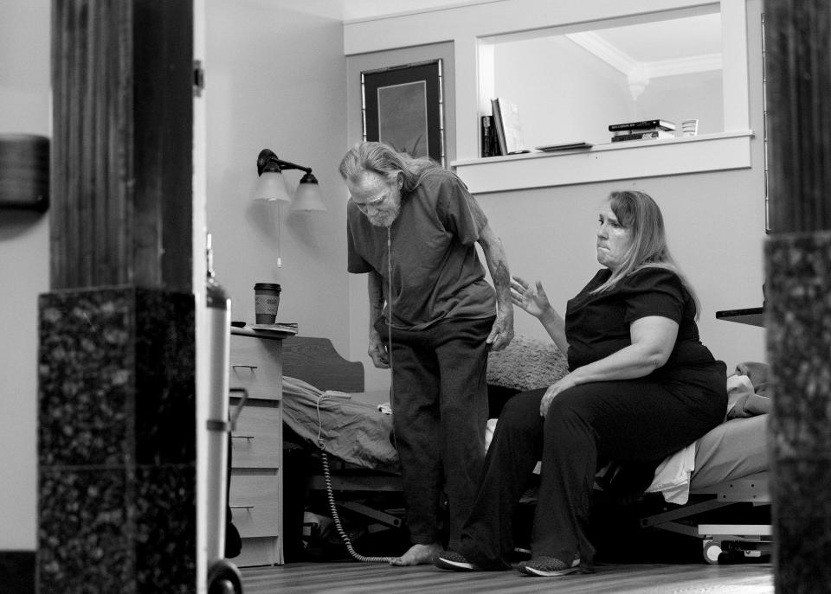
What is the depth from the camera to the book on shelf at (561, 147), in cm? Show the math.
Opposite edges: (536, 149), (593, 144)
True span parallel to the image plane ≈ 24.2 cm
Span in the image = √((593 - 536)² + (149 - 144)²) = 57 px
Focal length ≈ 1310 px
Distance from the camera = focal length × true span / span in the image = 1310 × 24.2 / 57 = 556.2 cm
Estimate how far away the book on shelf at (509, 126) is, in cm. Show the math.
Opposite edges: (499, 98), (515, 154)
True span parallel to the image plane ≈ 25.6 cm
Span in the image = √((515 - 499)² + (154 - 98)²) = 58 px
Distance from the camera = focal length × true span / span in the image = 1310 × 25.6 / 58 = 578.2 cm
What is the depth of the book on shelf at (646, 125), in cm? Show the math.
Opposite edges: (608, 126), (675, 125)
True span parallel to the image plane ≈ 28.3 cm
Span in the image = √((675 - 608)² + (126 - 125)²) = 67 px
Distance from the camera = focal length × true span / span in the image = 1310 × 28.3 / 67 = 553.3 cm
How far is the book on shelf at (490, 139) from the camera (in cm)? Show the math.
Opposite edges: (488, 115), (491, 157)
True span parallel to the image plane ≈ 18.7 cm
Span in the image = √((491 - 488)² + (157 - 115)²) = 42 px
Distance from the camera = focal length × true span / span in the image = 1310 × 18.7 / 42 = 583.3 cm
